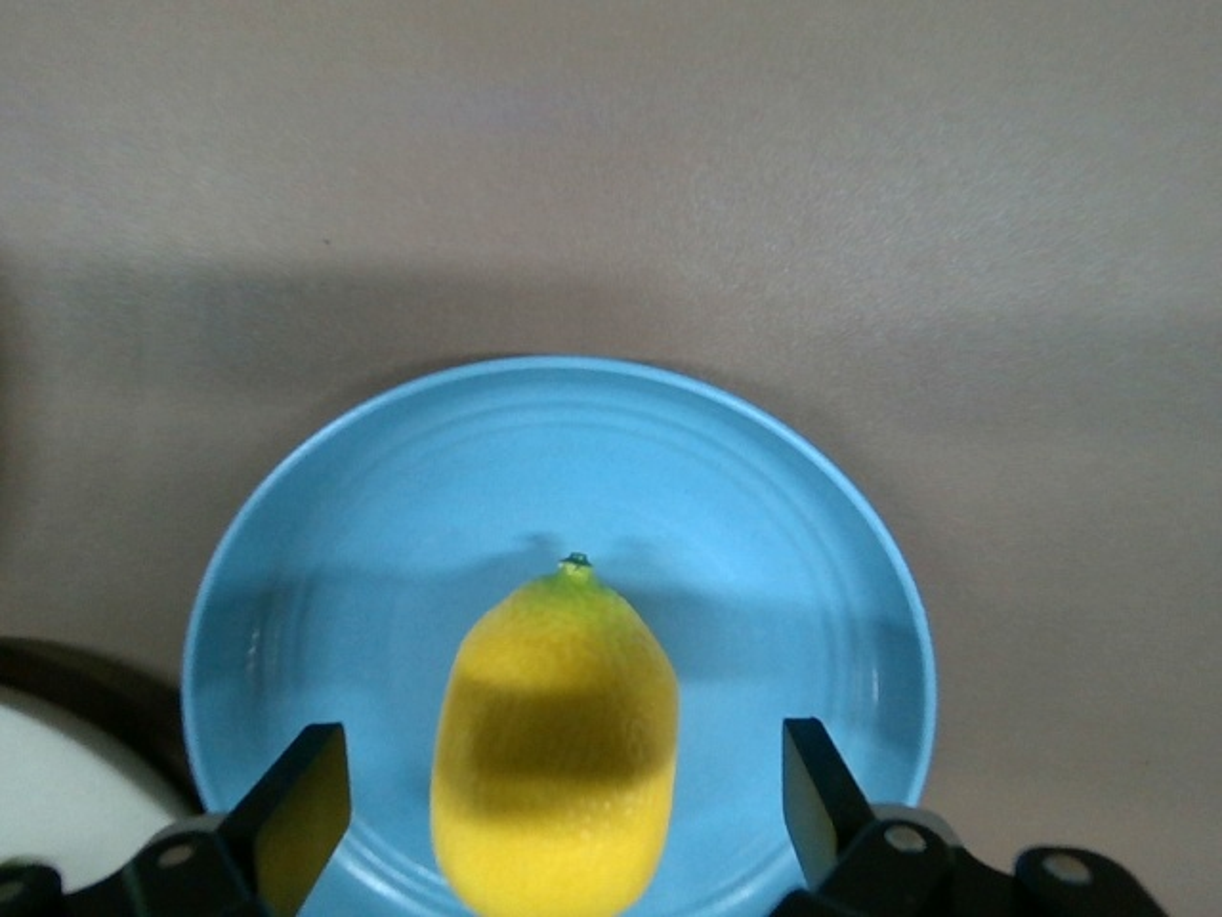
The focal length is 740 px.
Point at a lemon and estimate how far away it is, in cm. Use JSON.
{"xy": [558, 736], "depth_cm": 15.2}
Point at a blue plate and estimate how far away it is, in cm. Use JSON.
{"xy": [447, 491], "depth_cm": 19.1}
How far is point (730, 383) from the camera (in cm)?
19.7
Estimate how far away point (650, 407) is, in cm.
18.1
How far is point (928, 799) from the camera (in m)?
0.225
